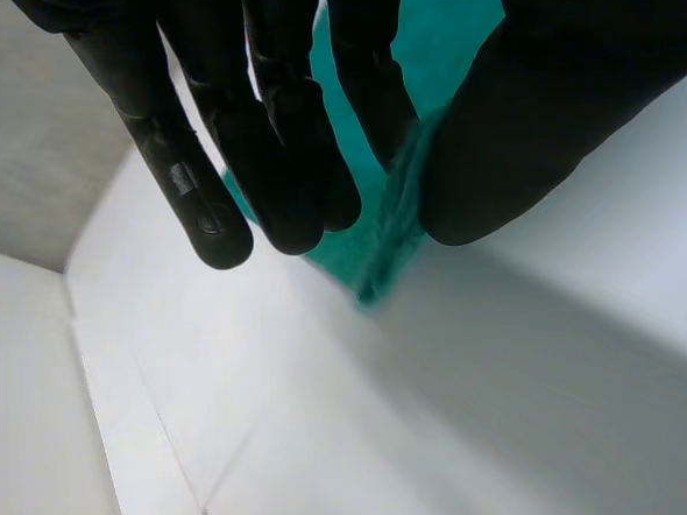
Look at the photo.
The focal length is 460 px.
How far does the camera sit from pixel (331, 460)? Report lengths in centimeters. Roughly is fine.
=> ~26 centimetres.
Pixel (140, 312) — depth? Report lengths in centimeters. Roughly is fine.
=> ~48 centimetres.
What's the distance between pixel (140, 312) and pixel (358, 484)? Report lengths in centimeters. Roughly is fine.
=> ~33 centimetres.
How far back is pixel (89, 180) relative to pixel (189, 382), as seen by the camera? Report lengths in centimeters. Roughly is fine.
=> ~29 centimetres.
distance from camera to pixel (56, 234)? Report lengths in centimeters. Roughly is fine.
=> ~67 centimetres.
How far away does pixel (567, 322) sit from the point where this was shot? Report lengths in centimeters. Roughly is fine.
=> ~22 centimetres.
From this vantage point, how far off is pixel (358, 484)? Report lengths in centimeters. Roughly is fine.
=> ~25 centimetres.
